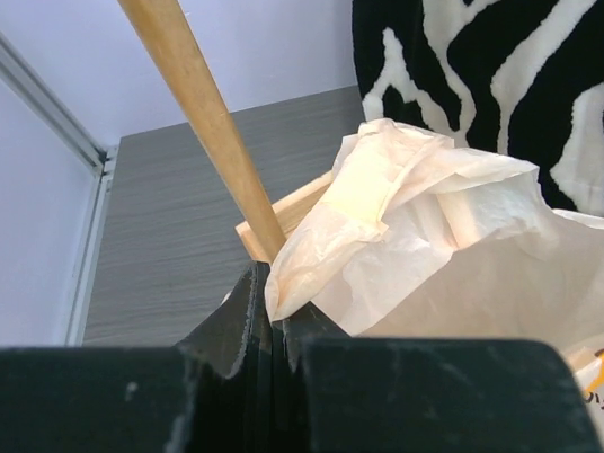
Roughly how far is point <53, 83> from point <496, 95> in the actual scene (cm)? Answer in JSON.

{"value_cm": 57.3}

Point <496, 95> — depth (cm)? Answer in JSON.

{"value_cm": 40.8}

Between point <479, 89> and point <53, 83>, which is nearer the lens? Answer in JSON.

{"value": "point <479, 89>"}

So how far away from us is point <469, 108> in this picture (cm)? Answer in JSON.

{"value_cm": 45.2}

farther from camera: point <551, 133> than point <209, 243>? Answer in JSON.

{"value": false}

